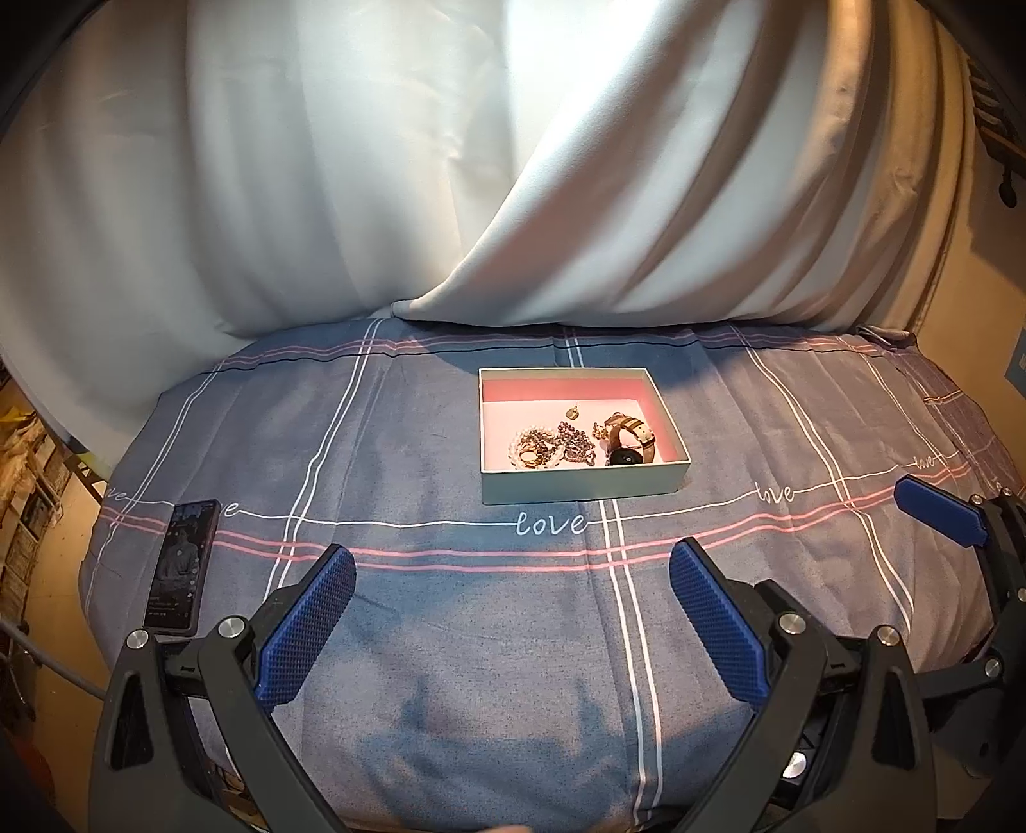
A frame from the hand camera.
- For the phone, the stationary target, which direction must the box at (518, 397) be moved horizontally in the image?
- Left.
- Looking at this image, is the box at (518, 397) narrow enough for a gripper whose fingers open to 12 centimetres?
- No.
